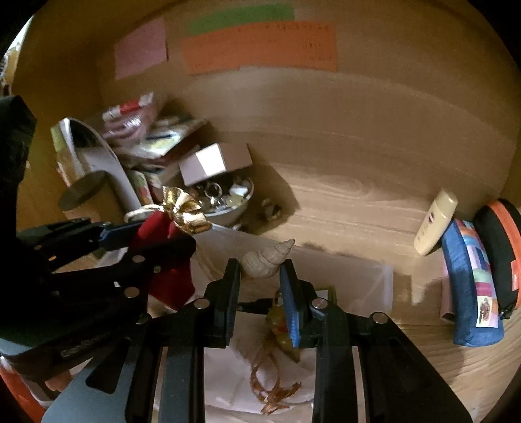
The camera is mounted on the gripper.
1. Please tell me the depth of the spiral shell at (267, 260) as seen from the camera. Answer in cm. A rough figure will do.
11 centimeters
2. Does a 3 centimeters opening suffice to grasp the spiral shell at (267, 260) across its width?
Yes
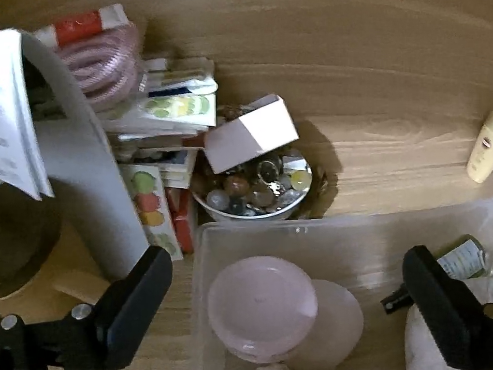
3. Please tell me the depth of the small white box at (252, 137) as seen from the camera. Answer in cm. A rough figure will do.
22 centimeters
